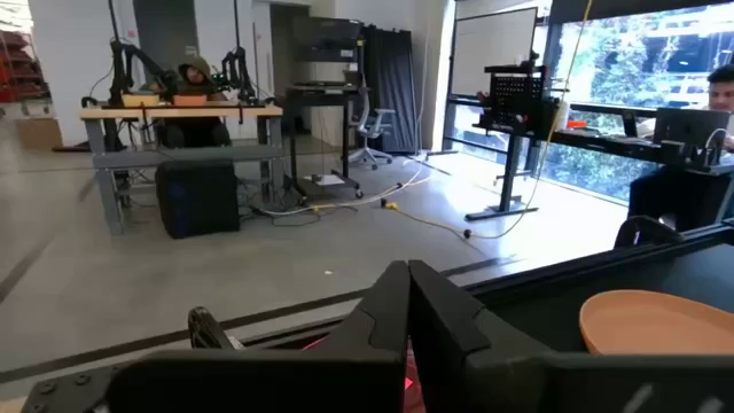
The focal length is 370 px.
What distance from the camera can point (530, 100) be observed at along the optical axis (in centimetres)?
217.7

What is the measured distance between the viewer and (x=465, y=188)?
3581mm

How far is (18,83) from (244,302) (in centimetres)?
453.8

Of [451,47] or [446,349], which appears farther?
[451,47]

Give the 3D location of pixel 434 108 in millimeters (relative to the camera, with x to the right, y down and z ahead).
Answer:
(755, -1207, 4392)

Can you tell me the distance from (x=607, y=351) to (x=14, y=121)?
19.566 feet

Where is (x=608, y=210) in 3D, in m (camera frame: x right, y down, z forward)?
(1.961, 0.000, 3.034)

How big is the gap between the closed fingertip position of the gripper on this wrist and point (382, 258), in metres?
2.18

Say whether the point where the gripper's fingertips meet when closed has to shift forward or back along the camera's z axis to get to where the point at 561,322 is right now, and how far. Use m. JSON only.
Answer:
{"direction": "forward", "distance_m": 0.280}

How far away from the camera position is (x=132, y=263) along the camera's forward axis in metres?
2.25

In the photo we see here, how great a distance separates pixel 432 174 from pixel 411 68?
4.370ft

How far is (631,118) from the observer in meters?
2.09

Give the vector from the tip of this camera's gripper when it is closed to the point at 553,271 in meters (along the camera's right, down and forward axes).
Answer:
(0.223, 0.058, 0.362)

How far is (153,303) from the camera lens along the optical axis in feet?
6.12

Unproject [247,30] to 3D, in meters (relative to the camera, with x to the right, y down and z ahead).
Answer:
(-1.375, -2.010, 4.119)

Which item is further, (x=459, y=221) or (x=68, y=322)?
(x=459, y=221)

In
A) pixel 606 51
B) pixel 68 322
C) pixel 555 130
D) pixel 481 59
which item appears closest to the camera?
pixel 68 322

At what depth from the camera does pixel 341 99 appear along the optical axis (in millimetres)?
3139

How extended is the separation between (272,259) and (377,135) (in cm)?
257.2

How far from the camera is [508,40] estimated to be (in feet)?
11.29

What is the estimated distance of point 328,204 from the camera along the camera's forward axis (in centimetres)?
311.0

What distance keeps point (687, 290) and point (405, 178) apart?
344.5cm

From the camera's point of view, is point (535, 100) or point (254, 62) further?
point (254, 62)

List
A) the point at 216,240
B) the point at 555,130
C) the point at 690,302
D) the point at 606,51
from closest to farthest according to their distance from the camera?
the point at 690,302
the point at 555,130
the point at 216,240
the point at 606,51

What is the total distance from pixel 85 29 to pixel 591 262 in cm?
524.6

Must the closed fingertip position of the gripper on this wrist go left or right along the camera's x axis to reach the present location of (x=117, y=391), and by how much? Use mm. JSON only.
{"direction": "left", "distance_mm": 35}

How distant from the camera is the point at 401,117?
4.47 metres
